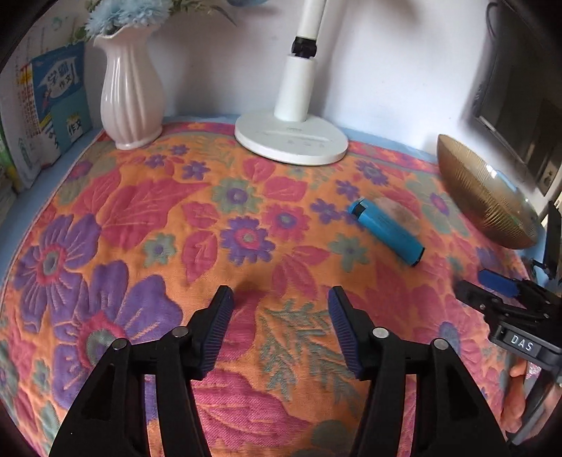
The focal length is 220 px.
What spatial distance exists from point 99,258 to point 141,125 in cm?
18.0

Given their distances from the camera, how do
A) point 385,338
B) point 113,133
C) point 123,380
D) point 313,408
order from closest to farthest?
point 123,380 < point 385,338 < point 313,408 < point 113,133

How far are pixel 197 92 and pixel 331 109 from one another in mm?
249

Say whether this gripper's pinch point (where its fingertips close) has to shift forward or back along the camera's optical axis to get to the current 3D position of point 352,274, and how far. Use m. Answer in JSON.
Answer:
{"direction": "forward", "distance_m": 0.021}

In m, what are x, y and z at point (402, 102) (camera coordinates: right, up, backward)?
(0.254, 0.272, -0.330)

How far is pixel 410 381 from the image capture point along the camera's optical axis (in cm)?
10.0

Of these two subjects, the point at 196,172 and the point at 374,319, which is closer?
the point at 374,319

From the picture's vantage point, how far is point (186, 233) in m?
0.152

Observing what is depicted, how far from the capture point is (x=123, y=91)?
0.521 feet

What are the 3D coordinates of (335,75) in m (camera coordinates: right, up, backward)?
(0.101, 0.284, -0.297)

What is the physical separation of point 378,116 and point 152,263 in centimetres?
45.3

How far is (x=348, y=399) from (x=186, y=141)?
29.9 centimetres

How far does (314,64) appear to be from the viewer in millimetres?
218

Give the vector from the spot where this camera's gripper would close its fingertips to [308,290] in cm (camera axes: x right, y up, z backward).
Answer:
(2.0, -0.2, -0.9)

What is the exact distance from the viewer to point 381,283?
150 millimetres

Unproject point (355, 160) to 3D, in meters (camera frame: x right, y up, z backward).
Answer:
(0.104, 0.101, -0.269)

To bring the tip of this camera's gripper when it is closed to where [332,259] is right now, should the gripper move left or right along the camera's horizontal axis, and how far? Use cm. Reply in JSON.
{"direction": "right", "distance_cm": 4.1}

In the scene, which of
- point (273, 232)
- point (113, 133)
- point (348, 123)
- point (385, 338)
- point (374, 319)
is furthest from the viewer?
point (348, 123)

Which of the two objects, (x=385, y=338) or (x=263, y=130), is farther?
(x=263, y=130)

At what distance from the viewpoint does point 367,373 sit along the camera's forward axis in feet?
0.199

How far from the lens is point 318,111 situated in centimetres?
35.5

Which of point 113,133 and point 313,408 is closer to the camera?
point 313,408

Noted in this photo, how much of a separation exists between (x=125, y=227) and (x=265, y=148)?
0.164 meters

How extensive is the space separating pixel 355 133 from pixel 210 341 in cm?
40.4

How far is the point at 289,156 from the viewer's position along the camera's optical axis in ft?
0.741

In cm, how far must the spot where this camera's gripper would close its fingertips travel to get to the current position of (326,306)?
3.4

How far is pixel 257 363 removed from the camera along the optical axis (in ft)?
0.342
